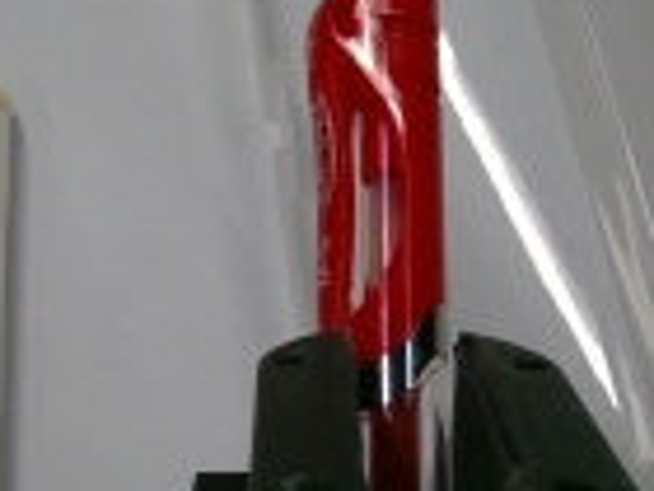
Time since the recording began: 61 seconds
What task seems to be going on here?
Picking up or placing a pen
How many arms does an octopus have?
An octopus has eight arms.
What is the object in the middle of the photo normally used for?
Writing
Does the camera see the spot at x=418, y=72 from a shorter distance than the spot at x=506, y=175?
Yes
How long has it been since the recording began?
It has been 61 seconds since the recording began.
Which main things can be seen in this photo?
Red pen, black gripper fingers, clear plastic
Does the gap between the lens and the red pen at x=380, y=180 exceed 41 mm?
Yes
